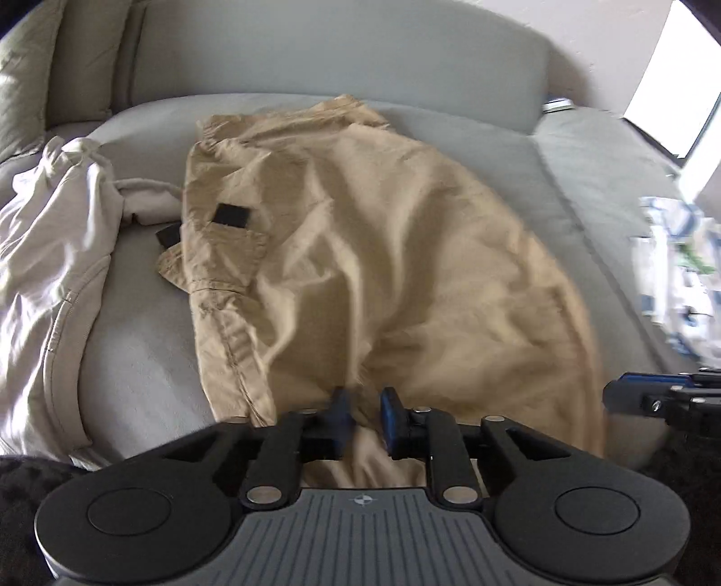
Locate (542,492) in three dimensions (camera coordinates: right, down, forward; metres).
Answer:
(0.037, 0.036, 0.055)

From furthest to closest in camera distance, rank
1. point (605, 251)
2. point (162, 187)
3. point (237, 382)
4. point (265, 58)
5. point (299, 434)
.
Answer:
point (265, 58), point (605, 251), point (162, 187), point (237, 382), point (299, 434)

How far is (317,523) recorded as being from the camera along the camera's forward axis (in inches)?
2.03

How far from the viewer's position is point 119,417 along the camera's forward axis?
14.7cm

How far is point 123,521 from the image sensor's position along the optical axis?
4.2 cm

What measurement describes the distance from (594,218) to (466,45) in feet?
1.297

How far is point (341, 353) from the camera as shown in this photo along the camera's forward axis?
0.167m

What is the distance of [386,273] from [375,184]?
0.115 m

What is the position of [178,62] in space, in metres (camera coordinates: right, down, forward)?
(-0.369, -0.509, 0.442)

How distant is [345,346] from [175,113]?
0.511 meters

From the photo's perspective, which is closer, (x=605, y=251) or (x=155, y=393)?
(x=155, y=393)

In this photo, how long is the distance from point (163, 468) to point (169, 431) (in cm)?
10.7

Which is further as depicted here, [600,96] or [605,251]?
[600,96]

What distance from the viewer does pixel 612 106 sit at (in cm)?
56.3

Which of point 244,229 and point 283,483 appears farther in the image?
point 244,229

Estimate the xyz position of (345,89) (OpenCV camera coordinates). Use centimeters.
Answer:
(-3.2, -41.2, 50.4)

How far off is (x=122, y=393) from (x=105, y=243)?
0.375 feet

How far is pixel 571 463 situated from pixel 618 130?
0.741m

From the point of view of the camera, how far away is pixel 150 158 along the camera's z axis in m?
0.314

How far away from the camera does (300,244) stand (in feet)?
0.708

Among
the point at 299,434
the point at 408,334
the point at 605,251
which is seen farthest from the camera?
the point at 605,251

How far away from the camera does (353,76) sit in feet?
1.605

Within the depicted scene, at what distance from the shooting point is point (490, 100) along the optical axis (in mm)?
500
